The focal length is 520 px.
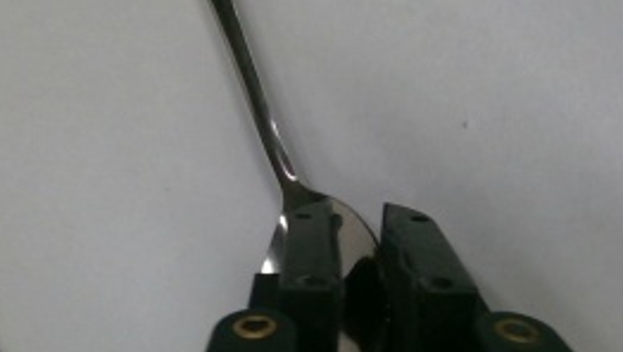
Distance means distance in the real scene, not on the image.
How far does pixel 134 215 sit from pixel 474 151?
0.085 meters

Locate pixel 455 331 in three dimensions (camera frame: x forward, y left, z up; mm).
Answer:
(71, -20, -22)

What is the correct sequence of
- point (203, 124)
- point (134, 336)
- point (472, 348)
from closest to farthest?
point (472, 348) → point (134, 336) → point (203, 124)

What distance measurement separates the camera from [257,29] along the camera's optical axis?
0.484 ft

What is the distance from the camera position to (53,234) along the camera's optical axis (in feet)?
0.404

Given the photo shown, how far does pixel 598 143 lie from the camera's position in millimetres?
129

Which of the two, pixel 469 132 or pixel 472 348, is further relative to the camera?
pixel 469 132

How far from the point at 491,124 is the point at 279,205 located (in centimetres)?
5.7

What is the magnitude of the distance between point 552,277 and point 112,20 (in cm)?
13.5

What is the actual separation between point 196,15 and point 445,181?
0.277 ft

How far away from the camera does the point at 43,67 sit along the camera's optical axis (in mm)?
144

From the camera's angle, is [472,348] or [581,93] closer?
[472,348]

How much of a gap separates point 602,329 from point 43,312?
12.4 centimetres

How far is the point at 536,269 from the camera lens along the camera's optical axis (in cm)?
11.6

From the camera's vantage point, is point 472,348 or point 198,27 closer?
point 472,348

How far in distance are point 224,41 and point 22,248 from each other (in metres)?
0.075

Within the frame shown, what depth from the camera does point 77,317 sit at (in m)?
0.114

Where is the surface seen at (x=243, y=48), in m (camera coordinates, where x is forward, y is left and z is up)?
(0.144, 0.019, 0.035)

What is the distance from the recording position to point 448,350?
7.1 centimetres

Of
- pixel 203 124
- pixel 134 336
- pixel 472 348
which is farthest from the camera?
pixel 203 124

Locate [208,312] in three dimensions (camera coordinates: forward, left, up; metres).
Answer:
(0.114, 0.023, -0.031)

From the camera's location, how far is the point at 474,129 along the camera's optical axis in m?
0.132

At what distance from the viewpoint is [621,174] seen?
0.126 metres
